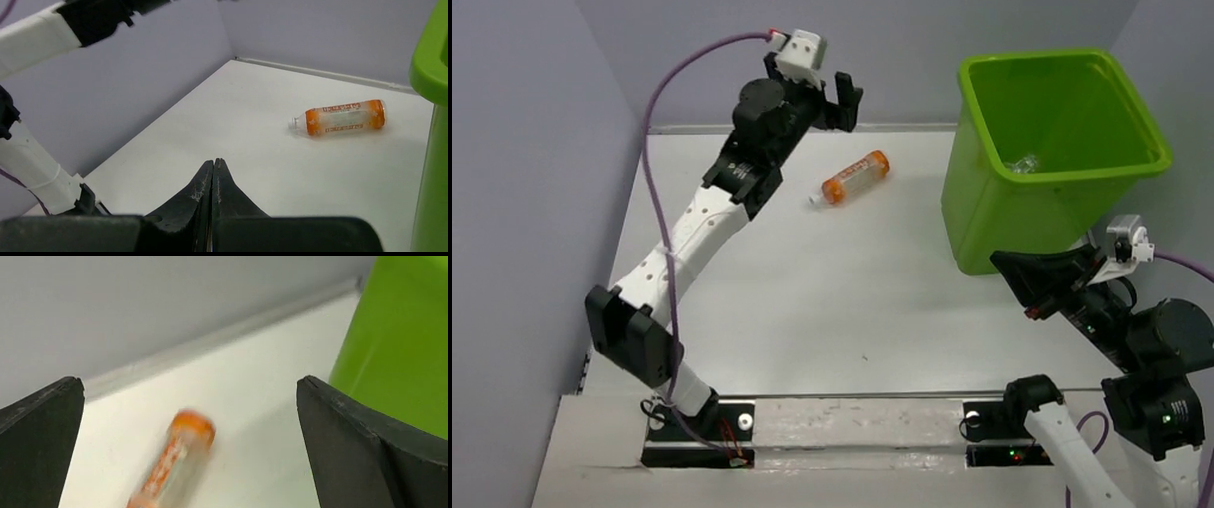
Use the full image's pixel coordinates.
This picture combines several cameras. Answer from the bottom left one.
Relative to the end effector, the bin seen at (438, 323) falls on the right.
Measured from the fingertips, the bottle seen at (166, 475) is 39.0 cm away.
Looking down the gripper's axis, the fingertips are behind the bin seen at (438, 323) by 11.9 cm.
